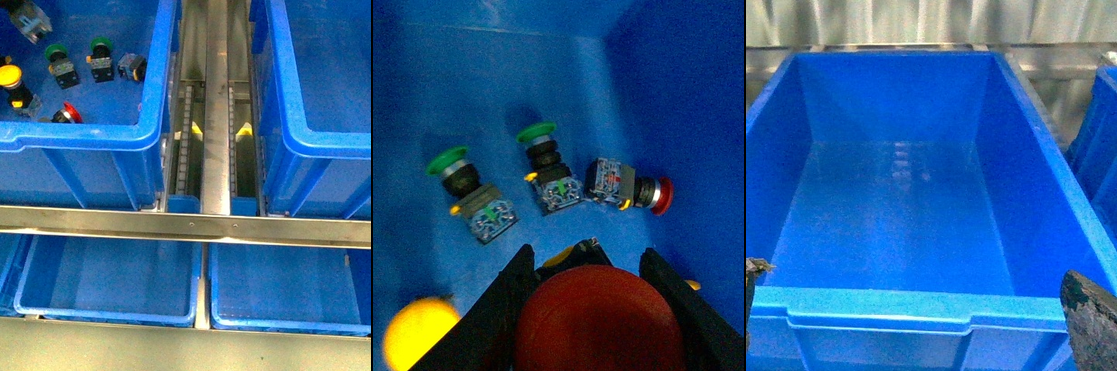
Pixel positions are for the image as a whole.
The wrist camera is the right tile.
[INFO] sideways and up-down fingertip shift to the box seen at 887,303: 0.00m to the left; 0.11m down
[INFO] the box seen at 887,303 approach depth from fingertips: 0.10m
